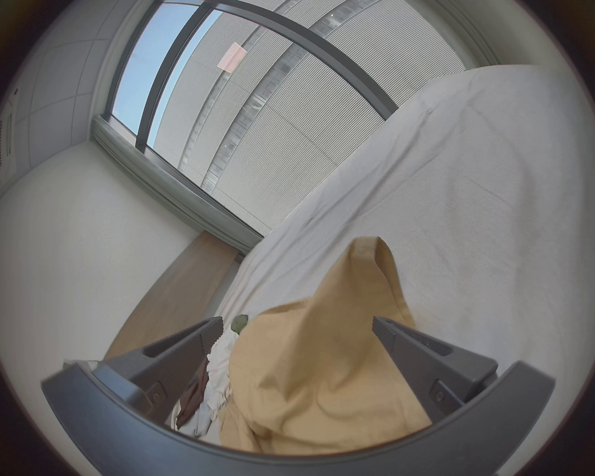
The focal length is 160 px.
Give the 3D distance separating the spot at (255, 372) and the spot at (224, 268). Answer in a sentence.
In the real scene, the spot at (255, 372) and the spot at (224, 268) are separated by 1167 mm, point to point.
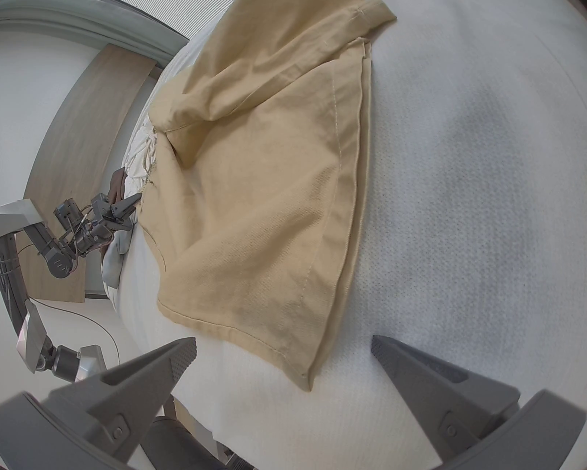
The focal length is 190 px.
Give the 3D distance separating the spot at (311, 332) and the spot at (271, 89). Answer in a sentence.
In the real scene, the spot at (311, 332) and the spot at (271, 89) are separated by 187 mm, point to point.
